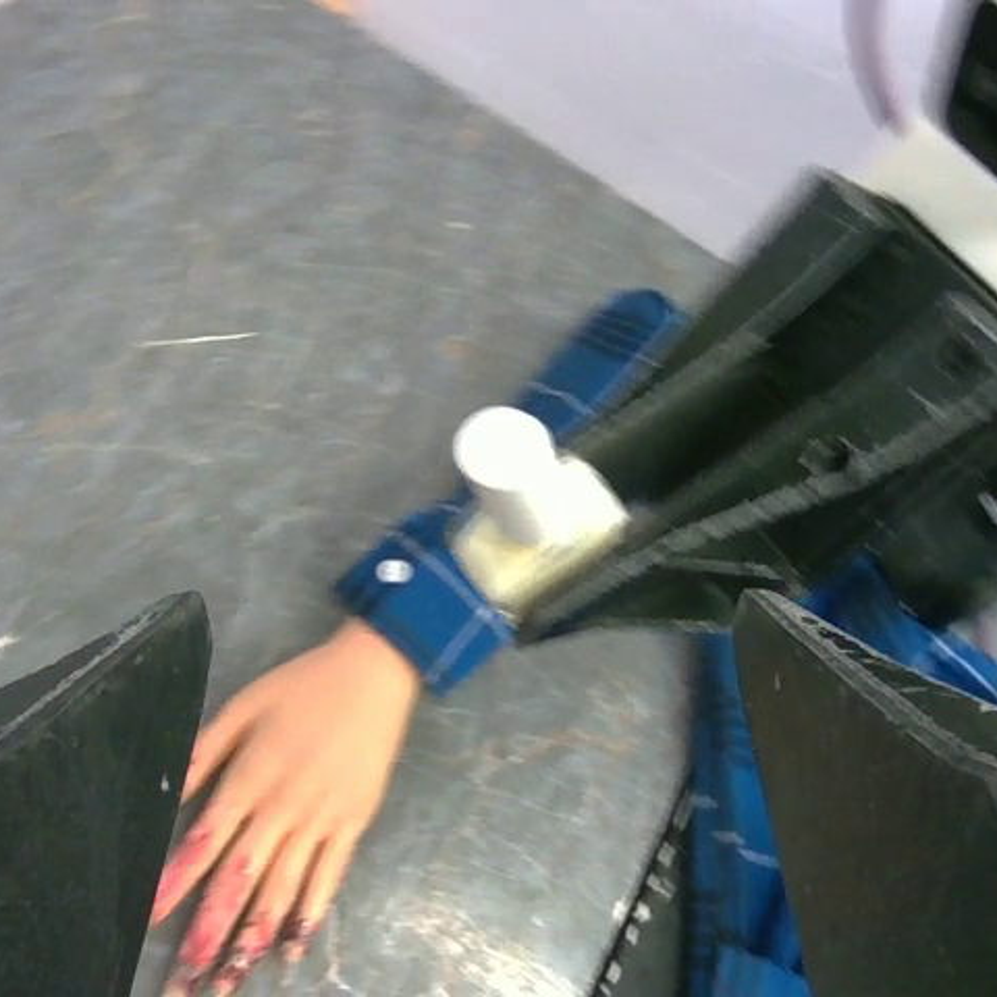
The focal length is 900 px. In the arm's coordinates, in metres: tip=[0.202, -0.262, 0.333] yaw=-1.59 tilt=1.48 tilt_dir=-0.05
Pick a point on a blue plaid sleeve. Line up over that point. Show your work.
Blue plaid sleeve: pixel (406, 590)
Going straight down, the gripper lands at: (301, 918)
Error right in the picture ~ 0.034 m
Error up in the picture ~ 0.149 m
Picture right, in the arm's axes = (cos(yaw), sin(yaw)) = (cos(-1.59), sin(-1.59)) = (-0.019, -1.000)
Picture up, in the arm's axes = (-sin(yaw), cos(yaw)) = (1.000, -0.019)
Move = error right * picture right + error up * picture up = 0.034 * (-0.019, -1.000) + 0.149 * (1.000, -0.019) = (0.148, -0.037) m
New position = tip + move = (0.202, -0.262) + (0.148, -0.037) = (0.350, -0.299) m
Length of the move = sqrt(0.148**2 + (-0.037)**2) = 0.153 m
Already lined up (within 0.02 m)? 0.153 >= 0.02, so no
